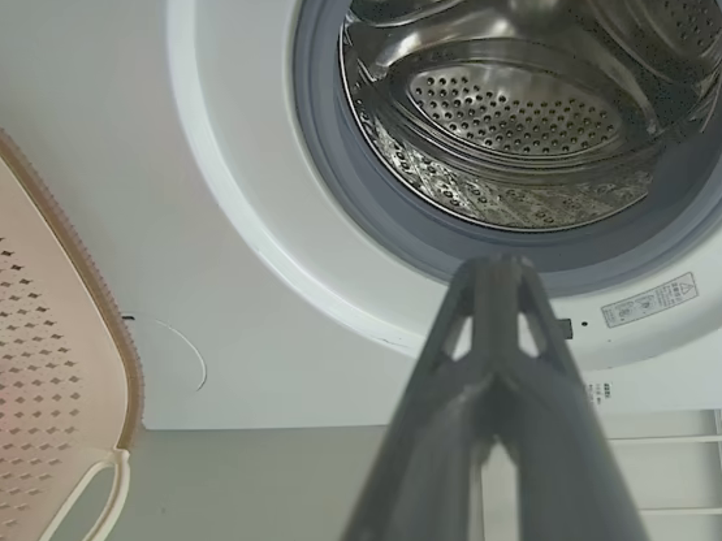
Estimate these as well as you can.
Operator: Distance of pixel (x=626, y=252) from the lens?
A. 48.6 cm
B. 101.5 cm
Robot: A. 48.6 cm
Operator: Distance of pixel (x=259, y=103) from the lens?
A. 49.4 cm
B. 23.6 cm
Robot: A. 49.4 cm
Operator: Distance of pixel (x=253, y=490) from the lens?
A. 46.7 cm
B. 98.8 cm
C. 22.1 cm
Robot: B. 98.8 cm
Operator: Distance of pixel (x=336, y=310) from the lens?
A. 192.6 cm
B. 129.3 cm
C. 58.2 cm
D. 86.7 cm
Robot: C. 58.2 cm
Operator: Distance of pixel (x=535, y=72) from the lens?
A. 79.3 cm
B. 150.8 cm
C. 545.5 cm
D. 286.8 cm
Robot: A. 79.3 cm
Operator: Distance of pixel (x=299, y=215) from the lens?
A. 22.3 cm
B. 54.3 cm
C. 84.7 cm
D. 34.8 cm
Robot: B. 54.3 cm
